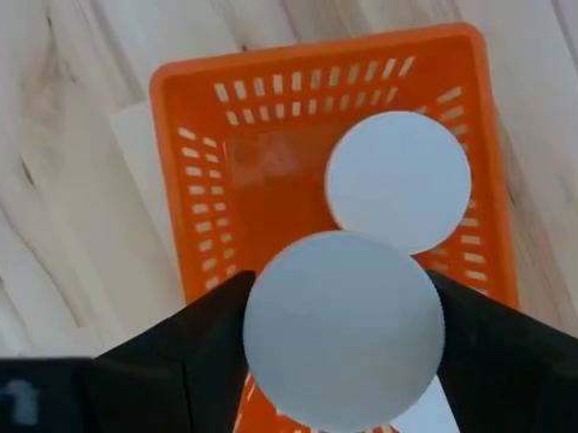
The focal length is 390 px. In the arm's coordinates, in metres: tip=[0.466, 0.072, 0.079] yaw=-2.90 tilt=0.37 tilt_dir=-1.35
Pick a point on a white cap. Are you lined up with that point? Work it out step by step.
White cap: pixel (346, 331)
Spot straight below the gripper: (341, 288)
Offset right in the picture ≈ 0.000 m
Offset up in the picture ≈ -0.006 m
Picture right, in the arm's axes = (cos(yaw), sin(yaw)) = (cos(-2.90), sin(-2.90)) = (-0.971, -0.239)
Picture up, in the arm's axes = (-sin(yaw), cos(yaw)) = (0.239, -0.971)
Move = offset right × picture right + offset up × picture up = 0.000 × (-0.971, -0.239) + (-0.006) × (0.239, -0.971) = (-0.001, 0.006) m
New position = tip + move = (0.466, 0.072) + (-0.001, 0.006) = (0.465, 0.078) m
Length of the move = √((-0.001)² + 0.006²) = 0.006 m
Lined up (within 0.02 m)? 0.006 < 0.02, so yes
